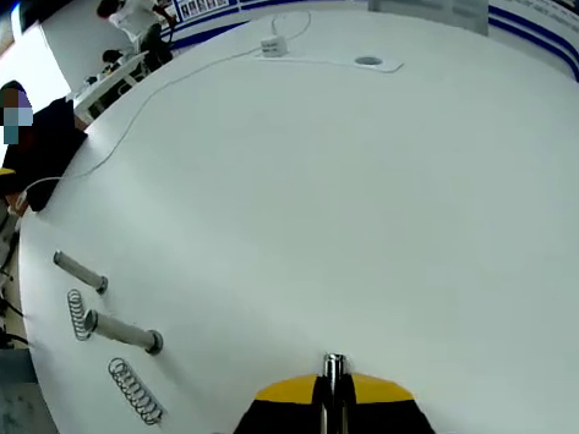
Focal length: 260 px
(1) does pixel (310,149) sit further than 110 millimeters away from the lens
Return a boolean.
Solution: True
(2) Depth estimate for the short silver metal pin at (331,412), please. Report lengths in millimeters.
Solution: Approximately 91 millimeters.
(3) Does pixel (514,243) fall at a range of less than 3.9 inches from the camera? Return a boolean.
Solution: False
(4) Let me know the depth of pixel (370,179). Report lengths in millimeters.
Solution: That's 179 millimeters.
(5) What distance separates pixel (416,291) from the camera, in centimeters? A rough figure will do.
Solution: Maybe 12 centimeters.
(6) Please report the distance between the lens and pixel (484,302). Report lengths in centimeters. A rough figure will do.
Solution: It's about 11 centimeters away.
